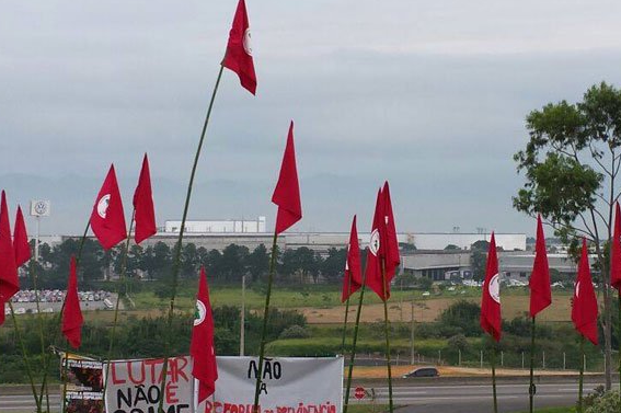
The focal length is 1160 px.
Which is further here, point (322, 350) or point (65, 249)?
point (65, 249)

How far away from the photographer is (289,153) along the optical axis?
1340 cm

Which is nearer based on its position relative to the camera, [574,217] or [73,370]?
[73,370]

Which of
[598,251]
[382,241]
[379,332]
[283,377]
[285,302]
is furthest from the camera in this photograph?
[285,302]

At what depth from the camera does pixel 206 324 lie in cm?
1431

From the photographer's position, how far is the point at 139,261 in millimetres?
69759

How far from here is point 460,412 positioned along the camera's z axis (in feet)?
101

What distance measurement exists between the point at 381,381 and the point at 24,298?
4250 centimetres

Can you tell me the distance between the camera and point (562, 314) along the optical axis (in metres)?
58.8

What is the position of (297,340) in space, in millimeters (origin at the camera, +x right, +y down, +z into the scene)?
(-511, 5197, 44974)

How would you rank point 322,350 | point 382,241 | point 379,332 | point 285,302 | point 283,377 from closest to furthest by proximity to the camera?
point 382,241 → point 283,377 → point 322,350 → point 379,332 → point 285,302

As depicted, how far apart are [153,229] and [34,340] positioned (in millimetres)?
27102

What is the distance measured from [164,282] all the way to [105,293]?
12.7 feet

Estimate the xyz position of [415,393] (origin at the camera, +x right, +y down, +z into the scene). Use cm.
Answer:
(324, 577, 3558)

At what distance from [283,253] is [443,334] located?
26.6 metres

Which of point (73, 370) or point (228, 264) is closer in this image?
point (73, 370)

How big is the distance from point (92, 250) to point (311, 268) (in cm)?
1403

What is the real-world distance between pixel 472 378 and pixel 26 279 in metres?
41.0

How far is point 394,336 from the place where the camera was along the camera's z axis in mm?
51513

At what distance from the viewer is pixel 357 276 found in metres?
15.4

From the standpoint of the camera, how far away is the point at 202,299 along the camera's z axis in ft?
47.0

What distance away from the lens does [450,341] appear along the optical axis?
161ft

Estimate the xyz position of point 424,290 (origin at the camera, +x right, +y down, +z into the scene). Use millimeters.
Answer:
(7720, 5716, 78277)
